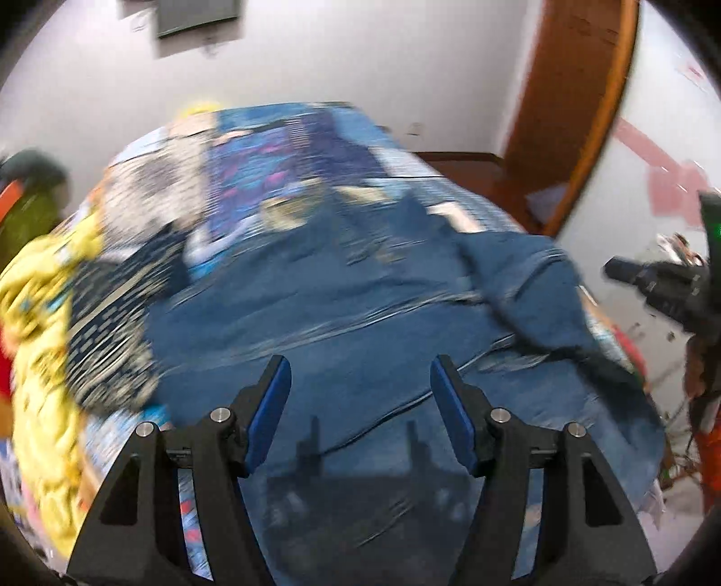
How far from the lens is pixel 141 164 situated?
0.381 m

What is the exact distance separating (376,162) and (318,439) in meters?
0.572

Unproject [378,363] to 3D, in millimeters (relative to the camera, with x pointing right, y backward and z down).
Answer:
(15, -238, 65)

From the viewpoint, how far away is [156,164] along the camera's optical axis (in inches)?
15.75

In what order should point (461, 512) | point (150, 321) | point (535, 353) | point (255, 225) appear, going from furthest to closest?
point (255, 225)
point (535, 353)
point (150, 321)
point (461, 512)

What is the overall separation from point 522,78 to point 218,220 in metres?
2.262

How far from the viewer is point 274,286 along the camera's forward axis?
278mm

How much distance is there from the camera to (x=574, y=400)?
0.209 meters

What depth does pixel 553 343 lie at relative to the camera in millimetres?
251

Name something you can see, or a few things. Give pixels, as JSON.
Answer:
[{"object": "yellow garment", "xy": [40, 315]}, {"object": "dark patterned cloth", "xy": [104, 328]}]

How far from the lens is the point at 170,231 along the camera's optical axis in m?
0.385

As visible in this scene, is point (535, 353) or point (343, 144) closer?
point (535, 353)

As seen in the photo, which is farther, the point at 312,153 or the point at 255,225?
the point at 312,153

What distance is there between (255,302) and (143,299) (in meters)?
0.179

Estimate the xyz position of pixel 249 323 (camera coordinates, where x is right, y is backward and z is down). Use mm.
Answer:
(-107, -250, 32)

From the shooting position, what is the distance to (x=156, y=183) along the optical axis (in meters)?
0.398

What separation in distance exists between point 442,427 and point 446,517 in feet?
0.256

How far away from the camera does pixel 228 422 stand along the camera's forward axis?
68 millimetres
